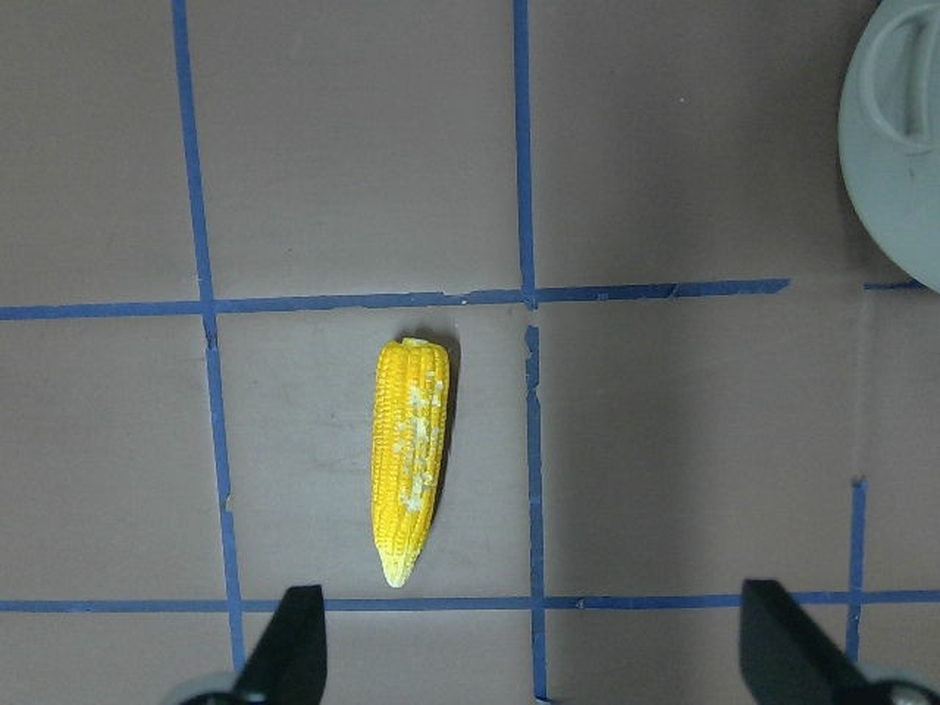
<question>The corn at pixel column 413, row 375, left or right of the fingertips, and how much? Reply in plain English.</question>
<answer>To line the gripper up with the corn at pixel column 413, row 375, it needs to move 2.2 in left.</answer>
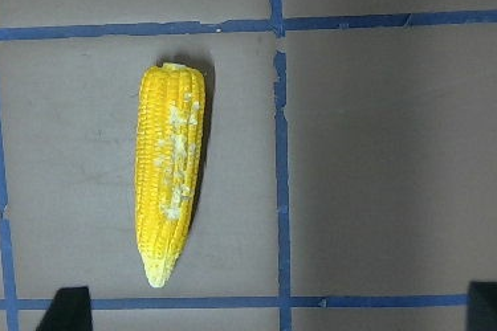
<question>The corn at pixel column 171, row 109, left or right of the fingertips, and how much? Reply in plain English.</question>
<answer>To line the gripper up with the corn at pixel column 171, row 109, it needs to move 2.2 in left.</answer>
